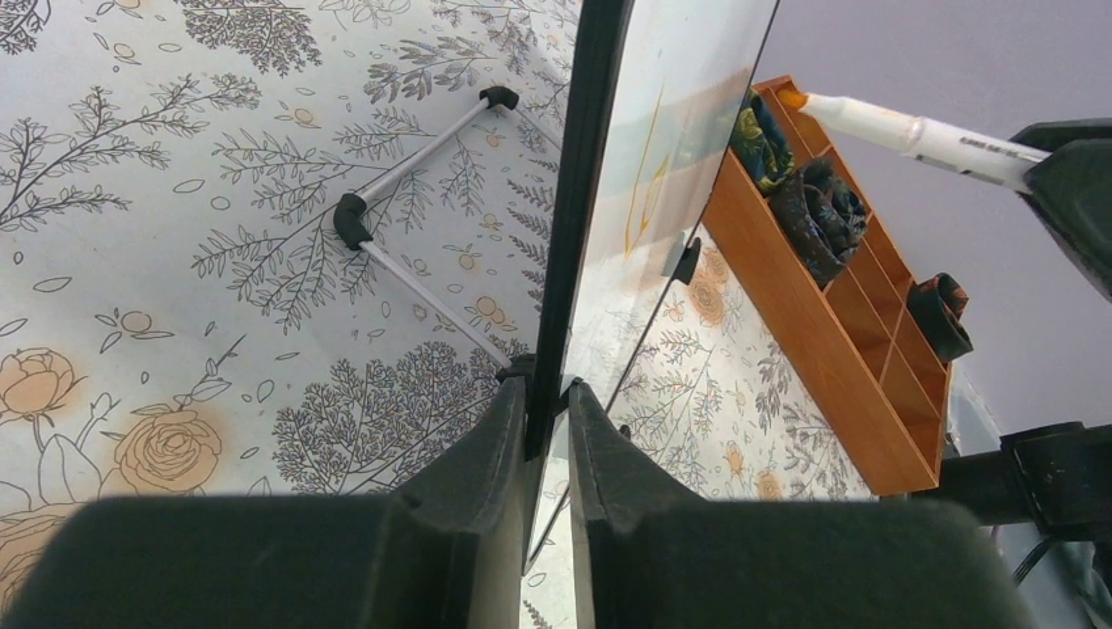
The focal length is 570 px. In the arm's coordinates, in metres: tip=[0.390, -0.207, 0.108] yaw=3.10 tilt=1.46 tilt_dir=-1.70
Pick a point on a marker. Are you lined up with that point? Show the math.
Marker: at (978, 156)
Spot straight below the gripper: (550, 391)
Gap right in the picture ≈ 0.059 m
Gap up in the picture ≈ 0.045 m
Picture right, in the arm's axes = (cos(yaw), sin(yaw)) = (cos(3.10), sin(3.10)) = (-0.999, 0.042)
Picture up, in the arm's axes = (-sin(yaw), cos(yaw)) = (-0.042, -0.999)
Move = gap right × picture right + gap up × picture up = 0.059 × (-0.999, 0.042) + 0.045 × (-0.042, -0.999) = (-0.061, -0.042) m
Target = tip + move = (0.390, -0.207) + (-0.061, -0.042) = (0.329, -0.249) m
Length of the move = √((-0.061)² + (-0.042)²) = 0.074 m
Lined up (within 0.02 m)? 0.074 ≥ 0.02, so no
